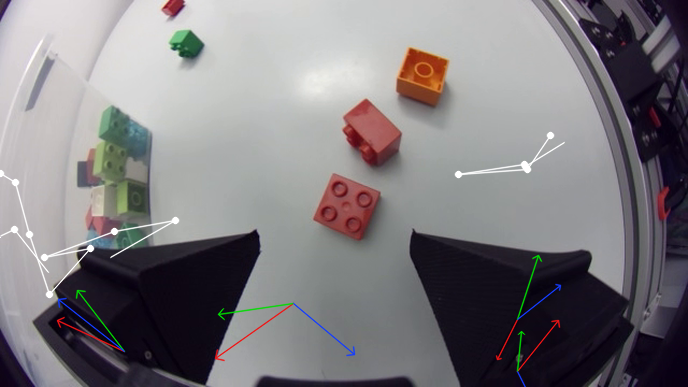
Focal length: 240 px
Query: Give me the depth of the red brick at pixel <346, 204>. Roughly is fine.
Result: 14 centimetres
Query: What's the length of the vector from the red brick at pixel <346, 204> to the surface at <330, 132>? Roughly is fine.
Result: 6 centimetres
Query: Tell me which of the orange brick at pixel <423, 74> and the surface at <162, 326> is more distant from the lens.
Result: the orange brick at pixel <423, 74>
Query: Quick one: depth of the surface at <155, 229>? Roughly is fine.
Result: 19 centimetres
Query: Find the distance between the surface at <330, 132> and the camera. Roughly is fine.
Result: 18 centimetres
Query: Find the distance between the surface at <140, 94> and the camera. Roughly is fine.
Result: 25 centimetres
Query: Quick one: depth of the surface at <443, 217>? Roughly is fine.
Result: 15 centimetres
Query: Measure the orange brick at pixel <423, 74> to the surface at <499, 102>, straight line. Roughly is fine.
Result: 7 centimetres
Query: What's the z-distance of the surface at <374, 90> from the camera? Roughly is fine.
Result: 18 centimetres
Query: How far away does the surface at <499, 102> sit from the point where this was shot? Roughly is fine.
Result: 15 centimetres
